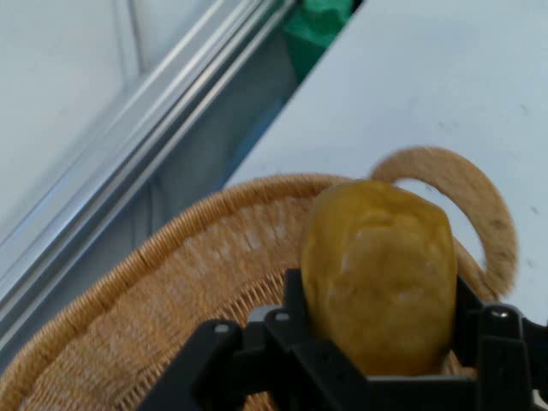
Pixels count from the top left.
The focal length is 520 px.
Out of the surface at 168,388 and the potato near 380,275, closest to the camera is the surface at 168,388.
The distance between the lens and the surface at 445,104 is 490 mm.
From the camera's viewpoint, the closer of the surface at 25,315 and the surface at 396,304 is the surface at 396,304.
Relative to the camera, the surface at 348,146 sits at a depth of 493 mm.
